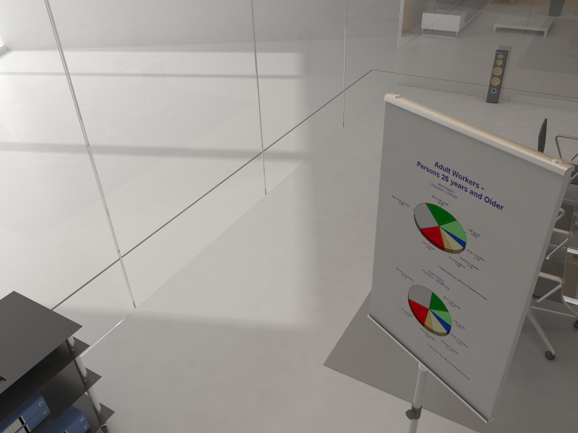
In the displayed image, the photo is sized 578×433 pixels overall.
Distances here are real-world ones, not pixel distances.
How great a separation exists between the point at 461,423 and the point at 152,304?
2.35 meters

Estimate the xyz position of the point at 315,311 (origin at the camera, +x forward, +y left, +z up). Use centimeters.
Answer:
(378, -20, -72)

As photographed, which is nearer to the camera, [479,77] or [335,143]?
[335,143]

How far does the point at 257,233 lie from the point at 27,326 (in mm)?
2350

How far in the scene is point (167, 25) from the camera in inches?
134

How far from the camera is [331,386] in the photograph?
10.6 feet

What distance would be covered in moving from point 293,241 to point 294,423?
182cm

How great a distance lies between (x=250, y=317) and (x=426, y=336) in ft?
6.47

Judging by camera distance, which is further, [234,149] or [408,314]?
[234,149]

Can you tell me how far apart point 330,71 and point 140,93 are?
2952 millimetres

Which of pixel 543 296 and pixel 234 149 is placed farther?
pixel 234 149

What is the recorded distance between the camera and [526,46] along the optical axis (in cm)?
661

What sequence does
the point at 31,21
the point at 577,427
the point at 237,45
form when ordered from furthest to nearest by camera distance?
the point at 237,45 > the point at 577,427 > the point at 31,21

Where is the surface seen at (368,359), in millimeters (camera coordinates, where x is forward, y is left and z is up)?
(3382, -540, -967)

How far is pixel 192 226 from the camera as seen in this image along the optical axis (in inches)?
166

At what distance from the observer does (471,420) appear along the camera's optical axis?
298 centimetres

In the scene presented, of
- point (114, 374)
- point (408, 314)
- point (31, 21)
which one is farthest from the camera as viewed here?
point (114, 374)

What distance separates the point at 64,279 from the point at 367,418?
2.08 metres

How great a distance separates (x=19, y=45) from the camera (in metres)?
2.55

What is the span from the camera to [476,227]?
1.57m

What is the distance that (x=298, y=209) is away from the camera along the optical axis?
4.96m

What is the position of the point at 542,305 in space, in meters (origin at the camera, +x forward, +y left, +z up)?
(3.74, -1.89, -0.67)

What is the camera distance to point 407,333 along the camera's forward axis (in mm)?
2094
